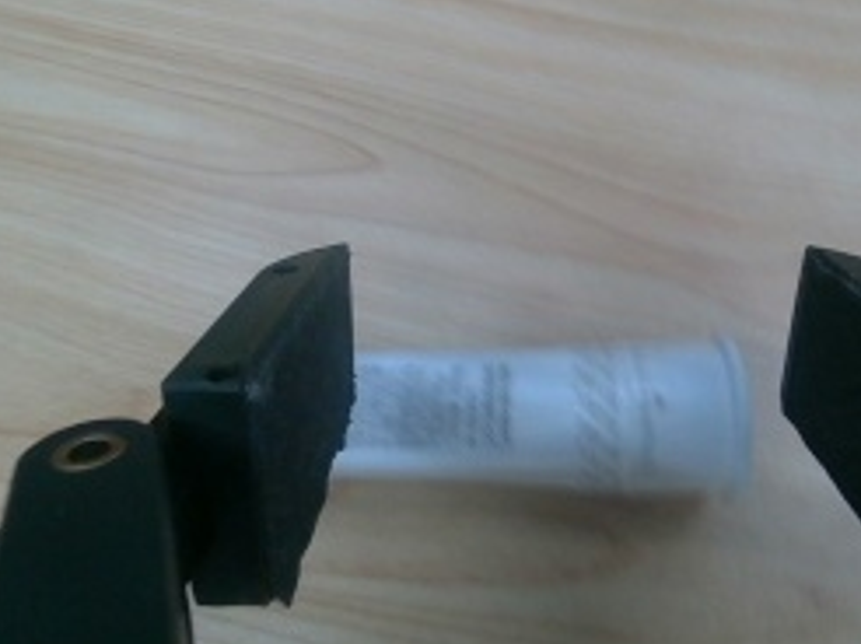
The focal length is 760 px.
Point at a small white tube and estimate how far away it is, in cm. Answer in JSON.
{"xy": [614, 418], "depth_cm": 12.7}
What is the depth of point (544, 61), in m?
0.173
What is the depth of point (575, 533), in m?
0.131
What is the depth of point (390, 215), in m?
0.157
